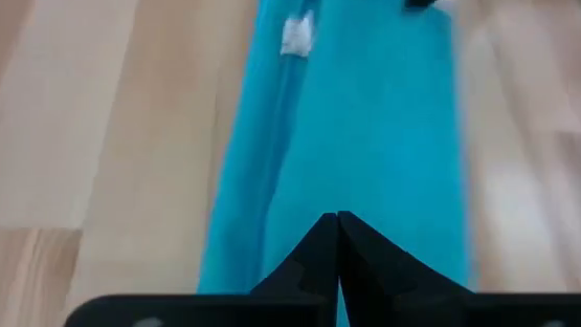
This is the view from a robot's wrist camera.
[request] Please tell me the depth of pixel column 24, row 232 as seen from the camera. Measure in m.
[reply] The depth is 0.121 meters.
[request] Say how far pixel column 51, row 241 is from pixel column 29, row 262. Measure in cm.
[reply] Close to 0.9 centimeters.
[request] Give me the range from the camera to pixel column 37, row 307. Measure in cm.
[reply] 11.3 centimeters or so.
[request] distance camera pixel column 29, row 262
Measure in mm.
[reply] Looks like 118 millimeters.
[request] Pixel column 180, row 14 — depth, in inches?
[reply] Its depth is about 6.9 inches.
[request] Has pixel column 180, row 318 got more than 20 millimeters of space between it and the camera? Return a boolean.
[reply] True
